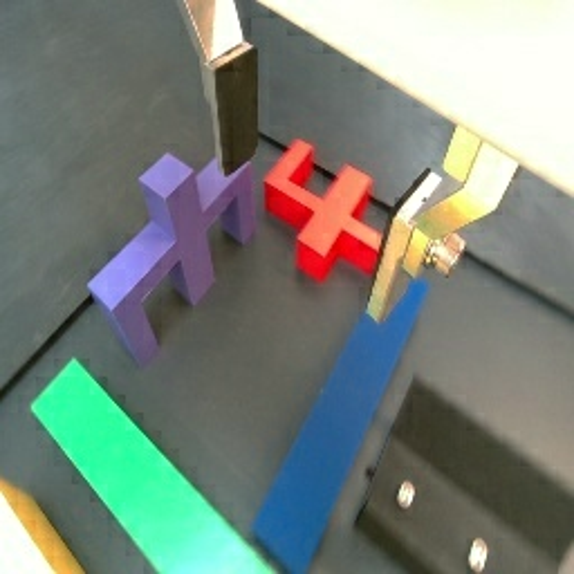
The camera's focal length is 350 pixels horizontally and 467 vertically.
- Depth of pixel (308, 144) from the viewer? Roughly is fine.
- around 0.42 m
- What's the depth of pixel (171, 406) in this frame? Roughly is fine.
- around 0.29 m
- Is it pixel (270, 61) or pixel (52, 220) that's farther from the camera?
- pixel (270, 61)
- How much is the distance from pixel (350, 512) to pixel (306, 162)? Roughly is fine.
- around 0.27 m
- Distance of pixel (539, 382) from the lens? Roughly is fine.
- around 0.29 m
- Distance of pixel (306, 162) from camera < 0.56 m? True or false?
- true
